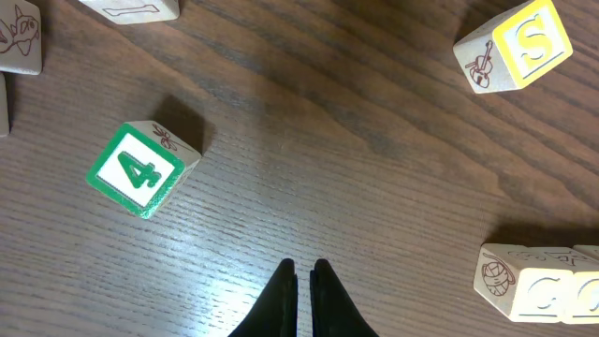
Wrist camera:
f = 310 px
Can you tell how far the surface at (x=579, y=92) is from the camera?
That's 16.8 cm.

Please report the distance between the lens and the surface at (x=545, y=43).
Estimated at 13.1 cm.

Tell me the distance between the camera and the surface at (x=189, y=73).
Its depth is about 14.6 cm.

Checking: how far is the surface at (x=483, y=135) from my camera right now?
Somewhere near 16.7 cm.

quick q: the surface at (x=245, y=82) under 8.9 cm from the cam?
No.

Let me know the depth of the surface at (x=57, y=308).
Depth: 15.9 cm.

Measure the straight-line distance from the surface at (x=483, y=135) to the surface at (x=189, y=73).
Just about 15.8 cm.

